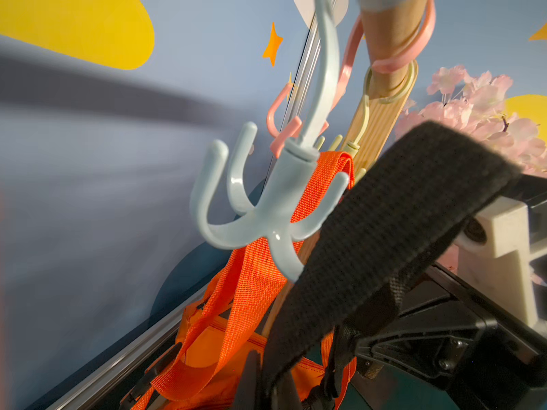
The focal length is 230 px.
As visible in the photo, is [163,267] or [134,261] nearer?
[134,261]

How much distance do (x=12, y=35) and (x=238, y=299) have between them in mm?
236

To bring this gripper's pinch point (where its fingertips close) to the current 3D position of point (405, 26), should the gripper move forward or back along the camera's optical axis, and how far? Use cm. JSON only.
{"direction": "forward", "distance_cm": 2.6}

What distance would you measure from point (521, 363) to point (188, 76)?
0.401m

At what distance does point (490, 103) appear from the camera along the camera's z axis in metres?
0.279

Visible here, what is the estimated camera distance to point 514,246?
0.136 m

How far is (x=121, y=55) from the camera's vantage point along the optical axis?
0.227 metres

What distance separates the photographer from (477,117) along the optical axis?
0.290m

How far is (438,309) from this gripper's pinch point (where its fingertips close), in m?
0.147

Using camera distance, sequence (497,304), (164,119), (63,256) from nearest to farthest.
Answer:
(497,304), (63,256), (164,119)

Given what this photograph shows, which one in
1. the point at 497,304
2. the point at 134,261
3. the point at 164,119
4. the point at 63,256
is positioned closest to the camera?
the point at 497,304

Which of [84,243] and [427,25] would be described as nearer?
[427,25]

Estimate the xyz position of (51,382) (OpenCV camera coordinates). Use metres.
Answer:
(-0.306, 0.227, 0.287)

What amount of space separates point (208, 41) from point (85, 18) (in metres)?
0.154

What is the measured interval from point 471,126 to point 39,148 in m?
0.458

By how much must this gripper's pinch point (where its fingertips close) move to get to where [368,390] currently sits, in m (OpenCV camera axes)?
(0.233, 0.364, 0.448)

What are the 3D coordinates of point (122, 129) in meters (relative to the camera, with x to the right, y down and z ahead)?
(-0.170, -0.078, 0.255)

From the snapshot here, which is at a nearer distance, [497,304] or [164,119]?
[497,304]

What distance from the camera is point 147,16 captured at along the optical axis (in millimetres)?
235

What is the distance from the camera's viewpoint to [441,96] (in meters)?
0.385

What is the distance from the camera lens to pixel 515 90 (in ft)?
1.600

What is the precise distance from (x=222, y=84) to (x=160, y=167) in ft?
0.530

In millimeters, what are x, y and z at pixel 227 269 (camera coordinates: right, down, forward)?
(-36, 48, 174)

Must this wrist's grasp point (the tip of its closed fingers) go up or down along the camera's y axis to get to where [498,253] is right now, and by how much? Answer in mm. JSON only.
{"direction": "up", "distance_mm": 30}

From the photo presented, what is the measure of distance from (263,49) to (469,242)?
434mm

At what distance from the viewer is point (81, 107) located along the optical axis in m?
0.211

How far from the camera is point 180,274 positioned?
0.486 metres
